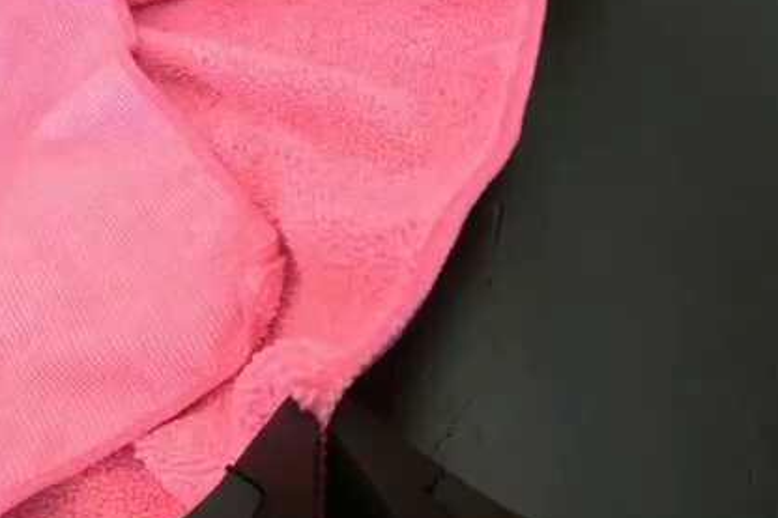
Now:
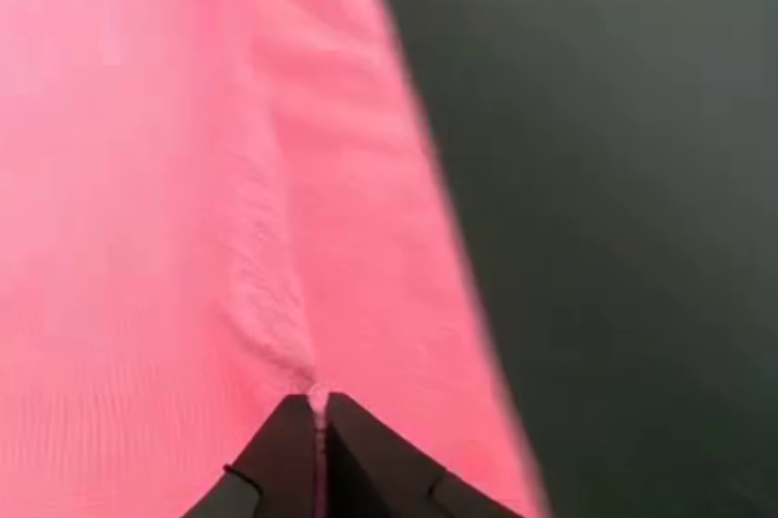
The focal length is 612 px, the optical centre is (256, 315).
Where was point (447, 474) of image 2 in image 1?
on the gripper
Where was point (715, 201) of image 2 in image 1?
out of view
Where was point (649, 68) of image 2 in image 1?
out of view
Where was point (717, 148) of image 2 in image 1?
out of view
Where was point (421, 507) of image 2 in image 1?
on the gripper
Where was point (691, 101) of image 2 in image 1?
out of view
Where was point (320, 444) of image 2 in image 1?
on the gripper
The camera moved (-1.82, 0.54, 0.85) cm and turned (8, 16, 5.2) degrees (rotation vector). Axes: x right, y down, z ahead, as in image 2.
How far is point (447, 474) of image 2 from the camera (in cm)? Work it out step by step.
Same point in image 1: it moves with the camera, so can't triangulate
Estimated depth ~ 7.3 cm
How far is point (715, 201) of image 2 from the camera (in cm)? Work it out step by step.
Same point in image 1: out of view, so can't triangulate
Estimated depth ~ 20.4 cm
